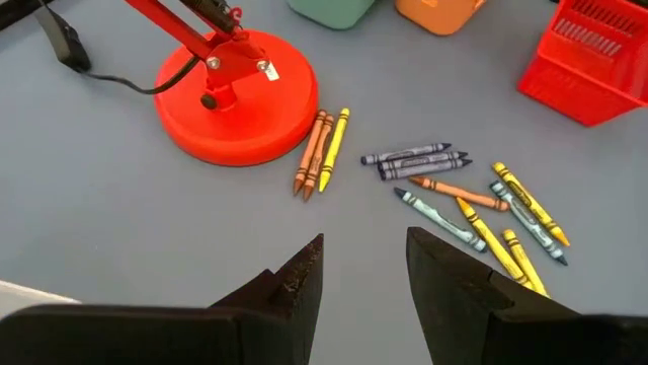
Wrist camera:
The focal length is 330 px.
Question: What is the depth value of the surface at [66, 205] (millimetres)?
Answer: about 256 mm

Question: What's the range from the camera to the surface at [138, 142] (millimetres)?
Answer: about 286 mm

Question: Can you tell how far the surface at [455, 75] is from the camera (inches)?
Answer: about 14.4 in

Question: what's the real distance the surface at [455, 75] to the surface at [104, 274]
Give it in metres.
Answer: about 0.381 m

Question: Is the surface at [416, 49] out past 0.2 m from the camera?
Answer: yes

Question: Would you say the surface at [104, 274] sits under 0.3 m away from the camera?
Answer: yes

